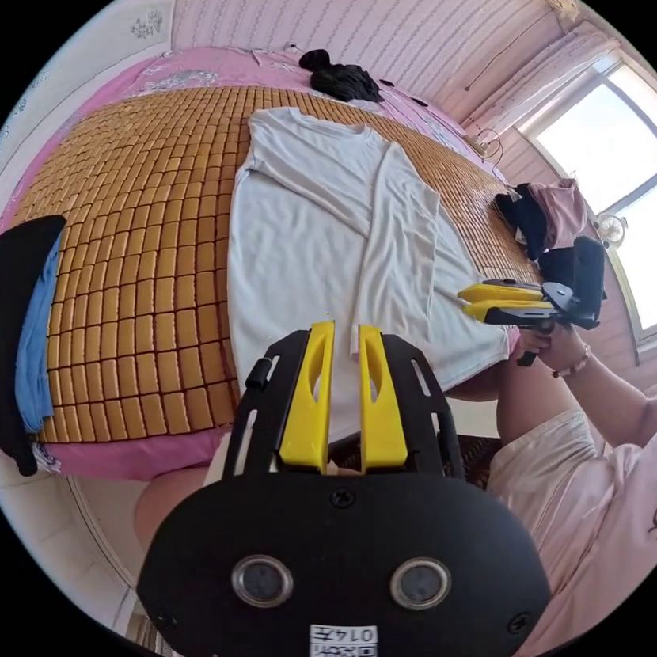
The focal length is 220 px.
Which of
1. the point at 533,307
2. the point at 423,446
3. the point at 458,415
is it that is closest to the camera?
the point at 423,446

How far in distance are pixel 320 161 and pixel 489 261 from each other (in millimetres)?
499

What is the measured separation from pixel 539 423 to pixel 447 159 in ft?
3.242

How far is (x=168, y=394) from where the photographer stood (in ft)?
0.645

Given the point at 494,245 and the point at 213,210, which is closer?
the point at 213,210

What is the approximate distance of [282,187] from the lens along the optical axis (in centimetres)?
31.5

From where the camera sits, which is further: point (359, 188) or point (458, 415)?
point (458, 415)

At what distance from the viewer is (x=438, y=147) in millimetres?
707

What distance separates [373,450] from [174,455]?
0.772 feet

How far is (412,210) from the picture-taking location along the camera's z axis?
0.415 m

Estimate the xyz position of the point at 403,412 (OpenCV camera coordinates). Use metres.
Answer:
(0.026, 0.030, 0.072)

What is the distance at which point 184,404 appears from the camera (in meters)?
0.200

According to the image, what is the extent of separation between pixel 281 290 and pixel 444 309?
0.274 m

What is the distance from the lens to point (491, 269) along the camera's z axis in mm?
483

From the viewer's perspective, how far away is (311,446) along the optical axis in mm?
65

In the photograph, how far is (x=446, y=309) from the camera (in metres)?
0.357

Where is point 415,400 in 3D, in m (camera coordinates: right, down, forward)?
(0.032, 0.027, 0.076)

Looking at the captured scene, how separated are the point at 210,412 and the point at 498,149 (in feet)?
6.932

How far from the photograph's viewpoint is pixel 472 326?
368mm

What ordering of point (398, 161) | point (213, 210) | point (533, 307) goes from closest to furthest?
1. point (533, 307)
2. point (213, 210)
3. point (398, 161)

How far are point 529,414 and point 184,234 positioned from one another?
0.675m

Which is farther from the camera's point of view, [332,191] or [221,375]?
[332,191]

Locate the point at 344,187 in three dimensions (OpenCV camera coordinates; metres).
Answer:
(0.025, -0.262, 0.366)
